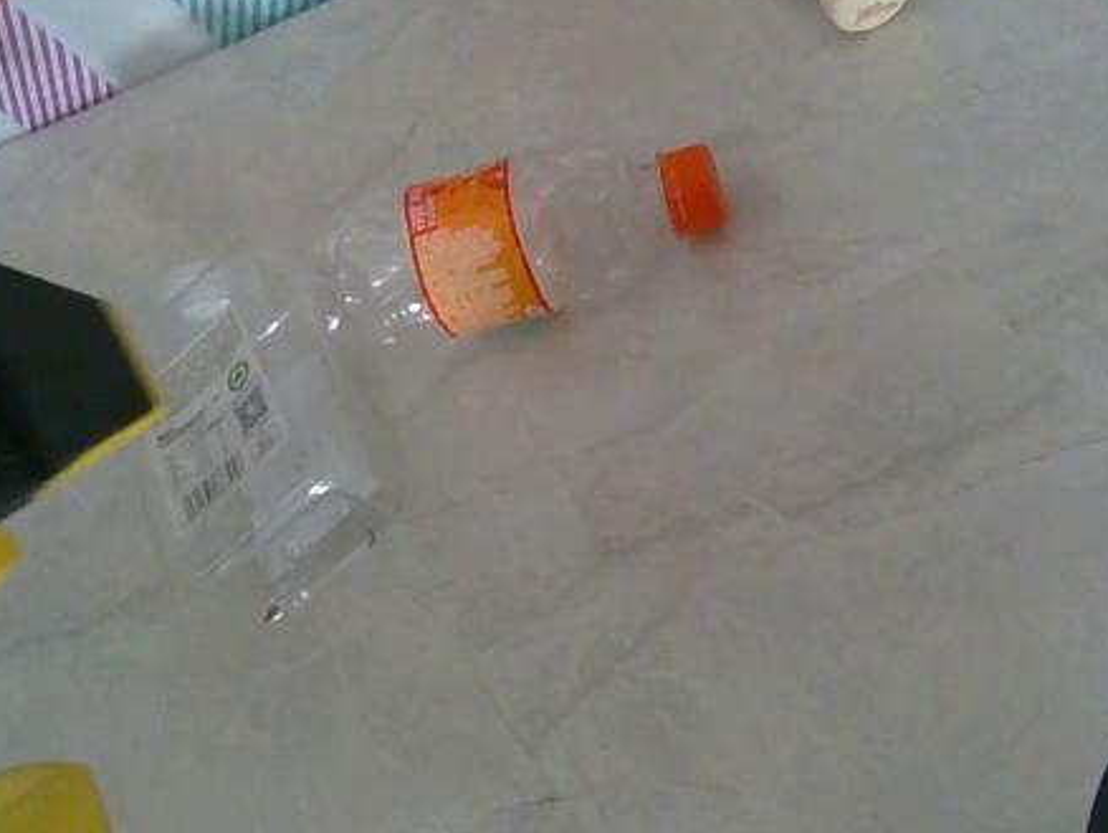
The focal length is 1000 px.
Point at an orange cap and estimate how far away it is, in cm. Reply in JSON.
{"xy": [691, 188], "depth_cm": 34.7}
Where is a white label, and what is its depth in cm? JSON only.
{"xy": [221, 431], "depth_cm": 37.7}
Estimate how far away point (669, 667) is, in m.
0.31
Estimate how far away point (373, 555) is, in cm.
38.5
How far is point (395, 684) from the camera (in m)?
0.36
